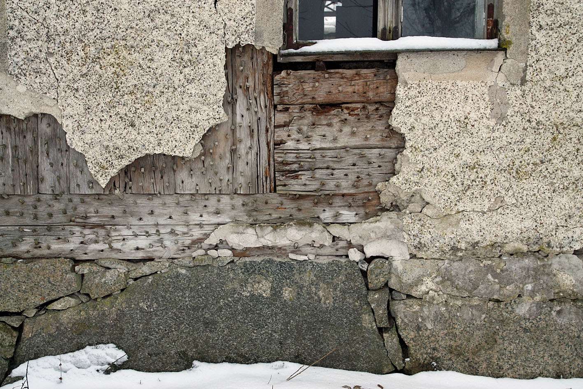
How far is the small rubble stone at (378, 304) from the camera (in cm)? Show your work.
Opposite edges: (379, 289), (379, 327)
True span ≈ 23.5 cm
Span in pixels = 327 − 289 = 38 px
Focal length ≈ 390 px
Distance = focal length × true span / span in pixels = 390 × 23.5 / 38 = 241.2 cm
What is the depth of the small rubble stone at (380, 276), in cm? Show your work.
Opposite edges: (378, 258), (378, 289)
True span ≈ 18.9 cm
Span in pixels = 289 − 258 = 31 px
Distance = focal length × true span / span in pixels = 390 × 18.9 / 31 = 237.8 cm
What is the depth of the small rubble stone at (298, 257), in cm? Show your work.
Opposite edges: (288, 255), (308, 259)
True span ≈ 12.7 cm
Span in pixels = √((308 − 288)² + (259 − 255)²) = 20 px
Distance = focal length × true span / span in pixels = 390 × 12.7 / 20 = 247.7 cm
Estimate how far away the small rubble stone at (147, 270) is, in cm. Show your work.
Opposite edges: (128, 275), (169, 261)
True span ≈ 26.3 cm
Span in pixels = √((169 − 128)² + (275 − 261)²) = 43 px
Distance = focal length × true span / span in pixels = 390 × 26.3 / 43 = 238.5 cm
